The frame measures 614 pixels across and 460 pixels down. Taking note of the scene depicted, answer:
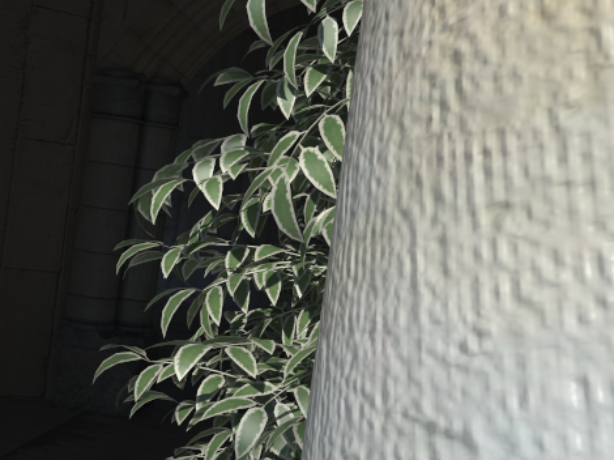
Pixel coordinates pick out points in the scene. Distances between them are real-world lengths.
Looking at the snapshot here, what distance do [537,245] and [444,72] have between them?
0.14ft

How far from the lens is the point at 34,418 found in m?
5.64

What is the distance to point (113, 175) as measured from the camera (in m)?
5.95

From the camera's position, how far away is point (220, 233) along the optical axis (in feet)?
39.8

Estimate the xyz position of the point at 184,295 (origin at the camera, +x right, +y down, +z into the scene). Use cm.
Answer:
(-14, 8, 136)

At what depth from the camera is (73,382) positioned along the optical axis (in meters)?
5.96

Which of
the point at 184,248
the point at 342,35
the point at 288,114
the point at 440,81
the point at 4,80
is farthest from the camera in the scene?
the point at 342,35

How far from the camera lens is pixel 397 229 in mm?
230

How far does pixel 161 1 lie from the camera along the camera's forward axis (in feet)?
19.6

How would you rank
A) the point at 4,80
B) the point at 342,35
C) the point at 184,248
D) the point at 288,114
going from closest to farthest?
the point at 288,114 → the point at 184,248 → the point at 4,80 → the point at 342,35

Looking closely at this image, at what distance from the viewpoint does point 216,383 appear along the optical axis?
1.46 meters

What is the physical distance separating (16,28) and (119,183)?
37.0 inches

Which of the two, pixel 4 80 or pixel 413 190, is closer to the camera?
pixel 413 190

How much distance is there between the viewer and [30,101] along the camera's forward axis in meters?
5.95

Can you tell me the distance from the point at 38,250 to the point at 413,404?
19.7ft

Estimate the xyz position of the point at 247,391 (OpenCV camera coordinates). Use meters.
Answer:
(-0.07, 0.18, 1.30)

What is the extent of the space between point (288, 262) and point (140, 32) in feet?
15.5

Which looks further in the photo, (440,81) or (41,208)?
(41,208)

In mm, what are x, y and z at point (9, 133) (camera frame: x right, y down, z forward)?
(-1518, -490, 5905)

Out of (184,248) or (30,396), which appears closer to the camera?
(184,248)

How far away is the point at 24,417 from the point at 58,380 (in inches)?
14.5

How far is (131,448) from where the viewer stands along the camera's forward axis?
208 inches

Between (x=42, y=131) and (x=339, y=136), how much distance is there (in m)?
5.03
